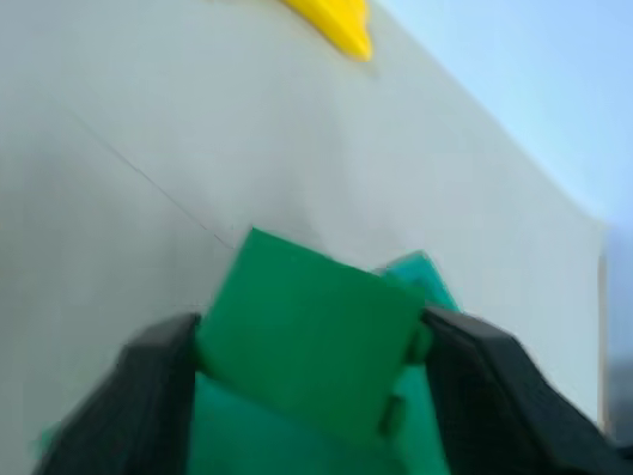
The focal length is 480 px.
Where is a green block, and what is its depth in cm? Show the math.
Position in the image: (305, 334)
Opposite edges: (215, 300), (399, 370)
Apparent span = √((399 - 215)² + (370 - 300)²) = 197 px
Real span ≈ 3.8 cm
Depth = focal length × real span / apparent span = 480 × 3.8 / 197 = 9.3 cm
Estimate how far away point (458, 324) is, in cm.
8.7
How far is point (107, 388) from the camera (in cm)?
6.9
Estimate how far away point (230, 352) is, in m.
0.092
